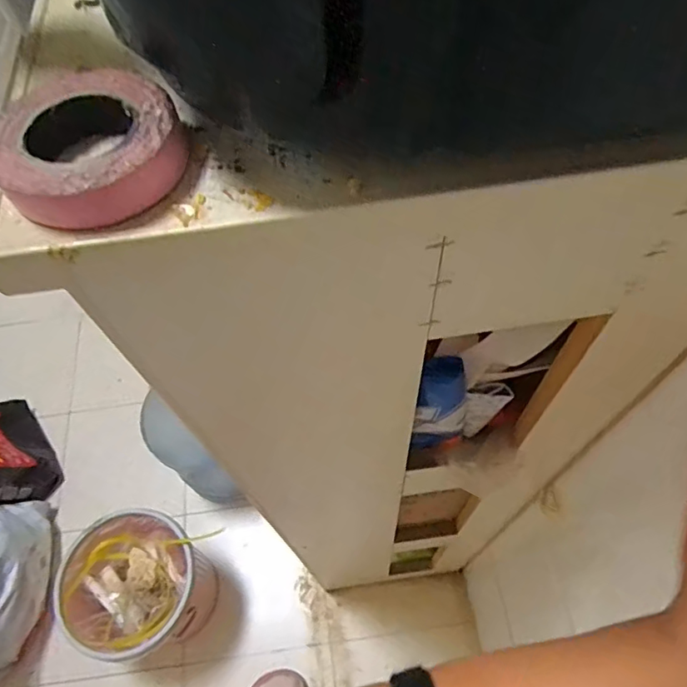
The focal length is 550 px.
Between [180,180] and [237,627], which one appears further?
[237,627]

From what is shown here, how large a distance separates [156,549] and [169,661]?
30.3 centimetres

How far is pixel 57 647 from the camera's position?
1.099 m

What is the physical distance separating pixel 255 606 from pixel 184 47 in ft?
4.352

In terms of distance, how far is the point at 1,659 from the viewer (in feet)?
3.392

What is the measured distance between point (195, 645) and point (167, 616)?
0.958 ft

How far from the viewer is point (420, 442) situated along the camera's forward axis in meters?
0.444

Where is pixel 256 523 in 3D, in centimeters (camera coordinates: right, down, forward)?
(-19.9, 40.8, 123.5)

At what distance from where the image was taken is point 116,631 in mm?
957

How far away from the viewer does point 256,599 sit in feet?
4.200

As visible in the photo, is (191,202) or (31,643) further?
(31,643)

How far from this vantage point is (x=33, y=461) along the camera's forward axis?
122.7 centimetres

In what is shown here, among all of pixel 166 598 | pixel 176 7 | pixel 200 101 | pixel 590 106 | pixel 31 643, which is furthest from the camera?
pixel 31 643

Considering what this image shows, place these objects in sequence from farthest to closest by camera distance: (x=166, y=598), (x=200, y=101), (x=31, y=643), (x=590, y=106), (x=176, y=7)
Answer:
(x=31, y=643)
(x=166, y=598)
(x=590, y=106)
(x=200, y=101)
(x=176, y=7)

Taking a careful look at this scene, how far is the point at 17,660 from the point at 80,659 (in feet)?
0.414

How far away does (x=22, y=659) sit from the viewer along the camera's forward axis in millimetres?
1080

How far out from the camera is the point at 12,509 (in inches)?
45.91

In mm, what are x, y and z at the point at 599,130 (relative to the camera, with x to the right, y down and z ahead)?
(111, -93, 241)

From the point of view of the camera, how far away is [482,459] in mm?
448

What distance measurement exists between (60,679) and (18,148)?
122.6 cm

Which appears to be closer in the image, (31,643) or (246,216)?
(246,216)

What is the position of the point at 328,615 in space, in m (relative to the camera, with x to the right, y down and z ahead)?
(-0.032, 0.568, 1.135)

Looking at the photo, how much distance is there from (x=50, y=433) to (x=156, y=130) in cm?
139.4
